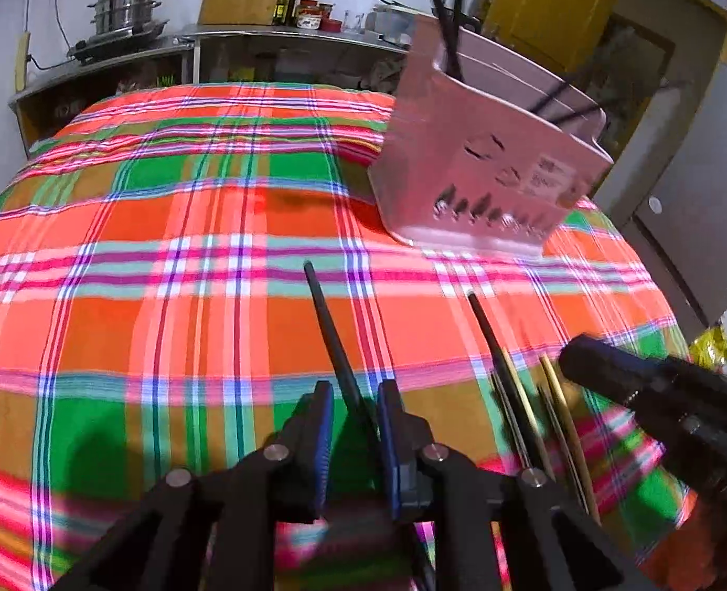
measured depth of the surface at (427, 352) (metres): 0.16
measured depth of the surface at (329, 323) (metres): 0.15
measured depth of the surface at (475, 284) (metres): 0.20
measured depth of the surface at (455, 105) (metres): 0.14
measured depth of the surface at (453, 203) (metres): 0.19
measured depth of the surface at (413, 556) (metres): 0.10
